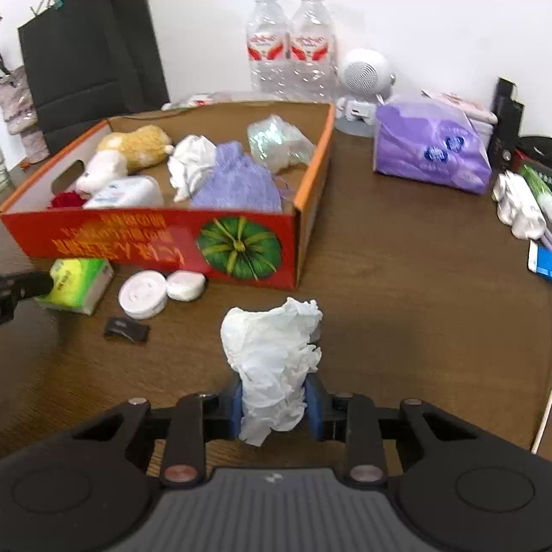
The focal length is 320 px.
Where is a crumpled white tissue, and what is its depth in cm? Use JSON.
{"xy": [270, 340], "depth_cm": 13.3}
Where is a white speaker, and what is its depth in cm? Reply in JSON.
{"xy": [364, 77], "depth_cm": 32.9}
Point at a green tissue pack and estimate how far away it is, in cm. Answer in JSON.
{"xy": [79, 280], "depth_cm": 22.5}
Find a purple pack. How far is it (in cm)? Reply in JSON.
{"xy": [432, 149], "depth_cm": 27.4}
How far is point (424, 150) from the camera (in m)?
0.276
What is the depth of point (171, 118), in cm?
34.7
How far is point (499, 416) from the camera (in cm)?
15.7
